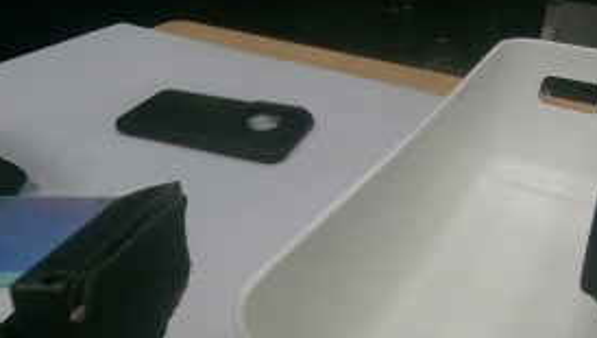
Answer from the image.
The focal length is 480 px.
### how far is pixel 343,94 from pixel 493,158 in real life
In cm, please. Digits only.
17.5

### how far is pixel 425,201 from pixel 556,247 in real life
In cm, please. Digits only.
9.2

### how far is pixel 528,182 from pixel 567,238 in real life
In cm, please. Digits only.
5.9

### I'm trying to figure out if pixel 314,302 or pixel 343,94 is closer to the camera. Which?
pixel 314,302

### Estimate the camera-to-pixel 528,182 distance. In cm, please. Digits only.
32.4

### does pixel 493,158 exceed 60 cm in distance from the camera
no

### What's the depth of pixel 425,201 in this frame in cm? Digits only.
25.2

